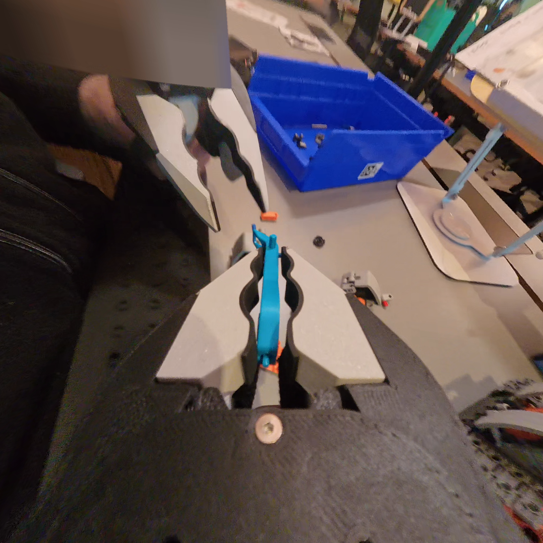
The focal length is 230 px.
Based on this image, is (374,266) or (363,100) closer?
(374,266)

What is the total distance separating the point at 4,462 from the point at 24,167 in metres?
0.177

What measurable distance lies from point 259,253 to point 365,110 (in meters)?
0.562

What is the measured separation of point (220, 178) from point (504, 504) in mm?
405

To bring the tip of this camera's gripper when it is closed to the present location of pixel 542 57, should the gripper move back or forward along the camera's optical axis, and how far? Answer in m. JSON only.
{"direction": "forward", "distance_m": 0.149}

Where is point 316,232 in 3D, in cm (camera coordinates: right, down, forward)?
(6.3, -5.4, 32.2)

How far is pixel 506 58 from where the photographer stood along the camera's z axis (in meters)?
0.327

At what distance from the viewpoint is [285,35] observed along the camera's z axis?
0.907 m

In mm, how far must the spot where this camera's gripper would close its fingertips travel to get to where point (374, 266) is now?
217

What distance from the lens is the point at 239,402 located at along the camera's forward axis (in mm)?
189

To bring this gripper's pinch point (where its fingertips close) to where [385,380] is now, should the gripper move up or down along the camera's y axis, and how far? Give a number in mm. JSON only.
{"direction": "down", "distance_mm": 45}

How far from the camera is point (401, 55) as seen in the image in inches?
84.84

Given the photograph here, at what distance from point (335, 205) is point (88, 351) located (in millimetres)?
351

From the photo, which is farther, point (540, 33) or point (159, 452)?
point (540, 33)

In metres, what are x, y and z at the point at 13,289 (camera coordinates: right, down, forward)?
(-0.146, 0.010, 0.129)

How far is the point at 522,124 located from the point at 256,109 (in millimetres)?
360

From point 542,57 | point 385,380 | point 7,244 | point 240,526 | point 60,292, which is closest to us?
point 240,526

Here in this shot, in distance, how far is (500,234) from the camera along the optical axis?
0.451 meters

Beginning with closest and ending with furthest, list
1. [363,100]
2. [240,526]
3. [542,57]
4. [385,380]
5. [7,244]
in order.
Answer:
[240,526]
[385,380]
[7,244]
[542,57]
[363,100]

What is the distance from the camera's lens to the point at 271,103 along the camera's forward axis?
1.351 ft

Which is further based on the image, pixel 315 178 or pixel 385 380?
pixel 315 178

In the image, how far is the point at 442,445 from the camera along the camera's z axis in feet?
0.166

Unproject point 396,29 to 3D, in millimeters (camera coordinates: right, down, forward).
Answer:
(1273, -2476, 2328)

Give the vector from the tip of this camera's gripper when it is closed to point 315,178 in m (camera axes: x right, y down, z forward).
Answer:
(0.065, -0.123, 0.185)

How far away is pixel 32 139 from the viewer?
0.171 m

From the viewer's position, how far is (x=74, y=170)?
0.420 m

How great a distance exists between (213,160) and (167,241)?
0.182 m
